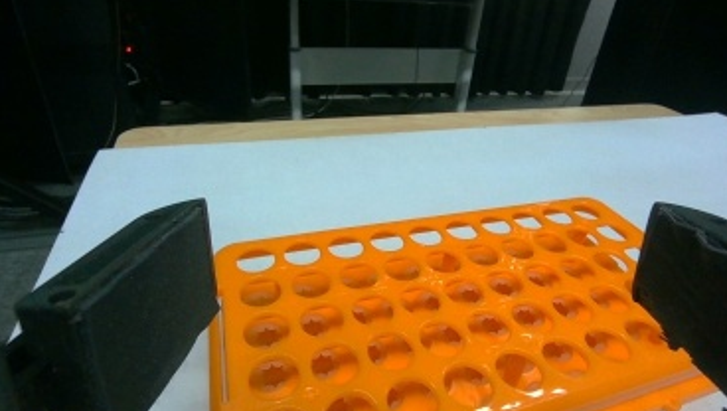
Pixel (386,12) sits 78.5 inches from the camera.
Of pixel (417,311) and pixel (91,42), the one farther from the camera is pixel (91,42).
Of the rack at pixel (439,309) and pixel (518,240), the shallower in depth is the rack at pixel (439,309).
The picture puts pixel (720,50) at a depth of 41.3 inches.
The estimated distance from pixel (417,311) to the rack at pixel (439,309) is 0.4 inches.
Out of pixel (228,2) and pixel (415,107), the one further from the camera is pixel (415,107).
